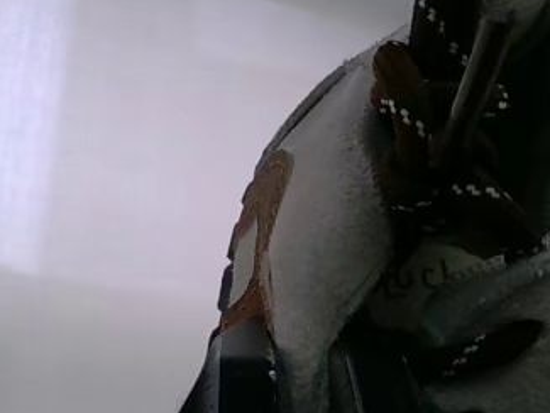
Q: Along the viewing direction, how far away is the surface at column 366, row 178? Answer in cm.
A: Looks like 8.4 centimeters.
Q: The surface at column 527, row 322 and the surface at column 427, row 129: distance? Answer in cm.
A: Around 2.8 centimeters.
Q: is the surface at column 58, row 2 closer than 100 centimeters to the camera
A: yes
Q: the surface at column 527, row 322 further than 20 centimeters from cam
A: no
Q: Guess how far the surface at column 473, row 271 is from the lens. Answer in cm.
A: Around 8.5 centimeters.
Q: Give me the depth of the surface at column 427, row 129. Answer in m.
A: Looks like 0.079 meters.
